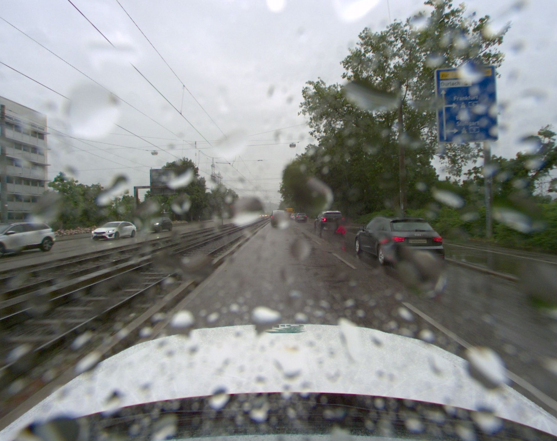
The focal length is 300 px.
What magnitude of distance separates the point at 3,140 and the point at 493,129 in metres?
35.4

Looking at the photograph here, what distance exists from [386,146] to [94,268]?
76.3 feet

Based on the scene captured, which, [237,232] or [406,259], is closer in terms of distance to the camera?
[406,259]

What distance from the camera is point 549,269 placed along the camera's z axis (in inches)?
407

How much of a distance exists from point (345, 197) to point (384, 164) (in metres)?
15.1

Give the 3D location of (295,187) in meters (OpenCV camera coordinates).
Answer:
(4.36, -8.38, 76.46)

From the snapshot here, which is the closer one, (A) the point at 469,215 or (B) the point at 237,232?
(A) the point at 469,215

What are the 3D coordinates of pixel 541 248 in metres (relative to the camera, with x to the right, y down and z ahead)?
(9.26, 0.96, 10.60)

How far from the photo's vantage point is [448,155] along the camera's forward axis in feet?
82.5

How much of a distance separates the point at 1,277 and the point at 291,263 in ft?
25.6

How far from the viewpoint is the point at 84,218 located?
53.7 metres

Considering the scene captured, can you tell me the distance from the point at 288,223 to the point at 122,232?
1564 cm

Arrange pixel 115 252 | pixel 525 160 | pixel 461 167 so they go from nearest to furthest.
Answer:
pixel 115 252
pixel 525 160
pixel 461 167

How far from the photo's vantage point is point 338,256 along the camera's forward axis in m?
10.0

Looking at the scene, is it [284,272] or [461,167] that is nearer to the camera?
[284,272]

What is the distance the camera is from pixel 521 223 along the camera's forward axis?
1148 cm

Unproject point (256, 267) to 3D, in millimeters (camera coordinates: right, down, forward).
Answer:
(-597, 1243, 7993)

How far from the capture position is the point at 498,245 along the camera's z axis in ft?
40.6

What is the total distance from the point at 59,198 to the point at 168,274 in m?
30.1

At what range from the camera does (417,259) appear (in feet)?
22.2

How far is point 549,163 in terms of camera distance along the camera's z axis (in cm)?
1837

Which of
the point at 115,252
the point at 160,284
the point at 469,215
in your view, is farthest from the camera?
the point at 469,215

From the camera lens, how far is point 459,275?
7.32 metres
